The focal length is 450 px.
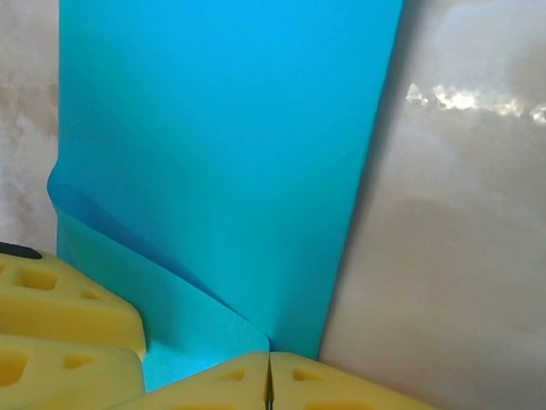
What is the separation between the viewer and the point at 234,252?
0.09 m

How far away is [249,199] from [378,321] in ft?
0.11

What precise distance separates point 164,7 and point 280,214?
48 millimetres

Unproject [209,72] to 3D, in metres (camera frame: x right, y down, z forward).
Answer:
(-0.012, -0.025, 0.085)

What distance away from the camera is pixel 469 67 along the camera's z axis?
0.06m

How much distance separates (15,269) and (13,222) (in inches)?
2.21

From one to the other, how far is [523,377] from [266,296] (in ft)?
0.15

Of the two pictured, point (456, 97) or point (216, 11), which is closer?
point (456, 97)

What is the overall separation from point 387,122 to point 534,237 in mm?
25

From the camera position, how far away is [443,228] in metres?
0.07

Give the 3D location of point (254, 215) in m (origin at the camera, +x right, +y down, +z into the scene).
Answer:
(-0.003, 0.002, 0.086)

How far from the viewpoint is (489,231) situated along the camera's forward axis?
0.06 m

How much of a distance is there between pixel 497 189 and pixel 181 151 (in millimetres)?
61

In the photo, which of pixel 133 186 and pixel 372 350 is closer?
pixel 372 350

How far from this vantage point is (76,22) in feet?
0.36

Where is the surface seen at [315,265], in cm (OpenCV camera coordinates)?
(0.7, 1.1, 7.9)

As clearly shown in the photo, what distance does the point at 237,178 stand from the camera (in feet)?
0.28

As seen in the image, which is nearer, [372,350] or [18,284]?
[372,350]

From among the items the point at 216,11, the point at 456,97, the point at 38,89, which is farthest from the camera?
the point at 38,89

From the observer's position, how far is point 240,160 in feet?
0.28

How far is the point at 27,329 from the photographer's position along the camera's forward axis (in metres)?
0.10

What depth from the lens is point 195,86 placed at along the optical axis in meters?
0.09

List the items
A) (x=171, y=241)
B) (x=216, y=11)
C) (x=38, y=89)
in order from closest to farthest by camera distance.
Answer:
(x=216, y=11), (x=171, y=241), (x=38, y=89)
